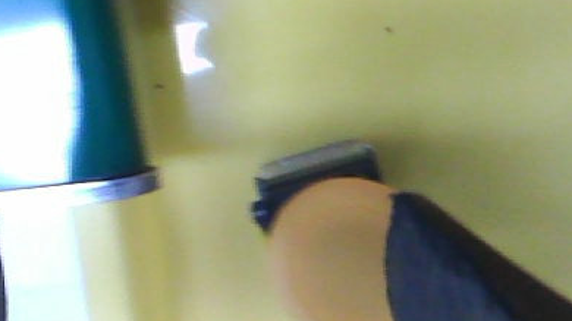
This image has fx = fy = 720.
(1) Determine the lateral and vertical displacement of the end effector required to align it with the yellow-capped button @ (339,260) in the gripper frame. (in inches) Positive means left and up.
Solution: -1.2, -1.0
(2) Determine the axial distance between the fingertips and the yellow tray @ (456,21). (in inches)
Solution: 4.9
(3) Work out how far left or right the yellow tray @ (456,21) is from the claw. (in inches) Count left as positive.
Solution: -3.2
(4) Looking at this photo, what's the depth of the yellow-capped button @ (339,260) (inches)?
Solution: 6.3
